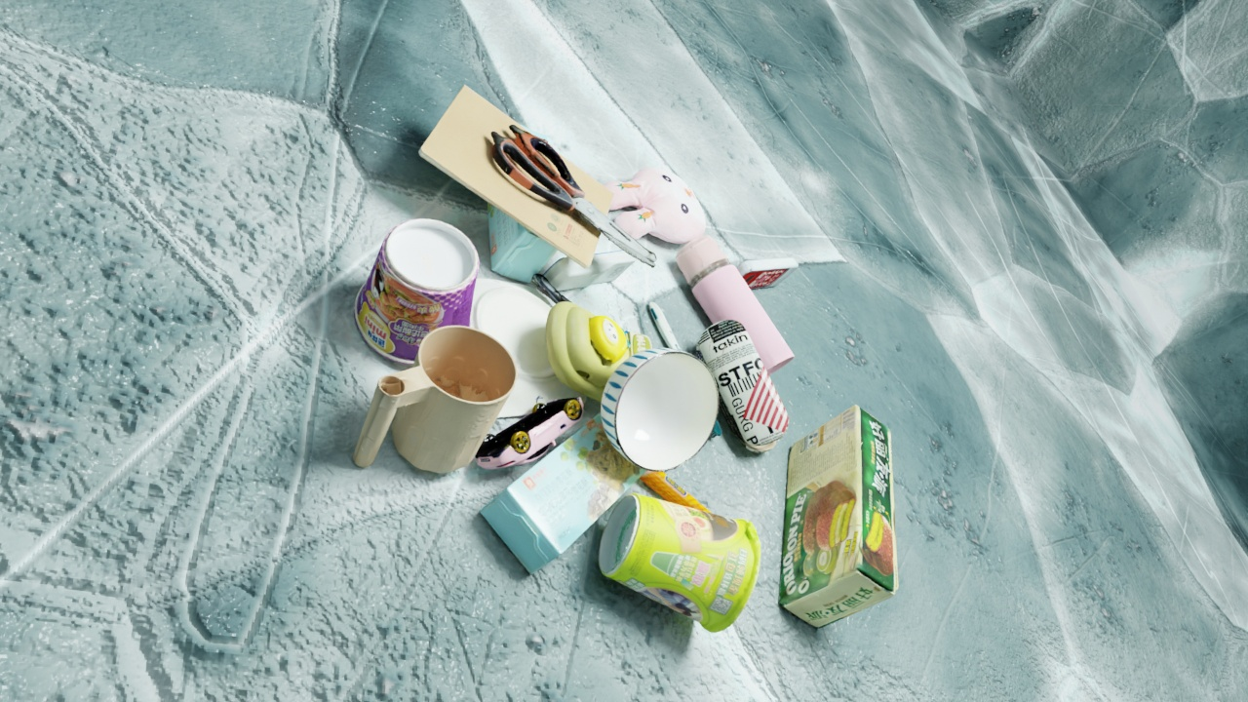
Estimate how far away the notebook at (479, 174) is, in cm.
96.2
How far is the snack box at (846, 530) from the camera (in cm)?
101.4
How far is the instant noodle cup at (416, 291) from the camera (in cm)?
80.9
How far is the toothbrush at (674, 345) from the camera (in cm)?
107.0
